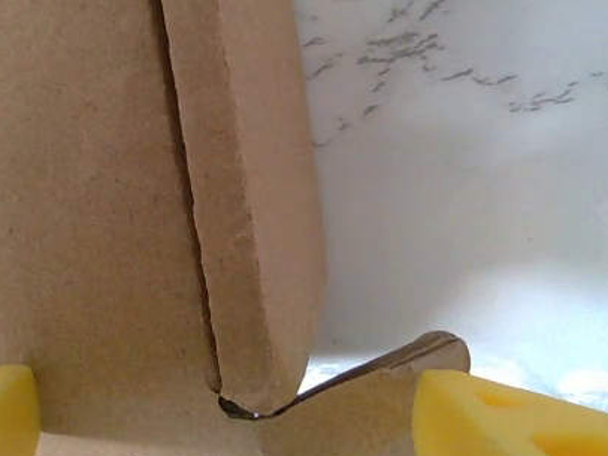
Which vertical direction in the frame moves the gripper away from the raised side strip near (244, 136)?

down

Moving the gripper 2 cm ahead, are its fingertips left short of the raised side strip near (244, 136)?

no

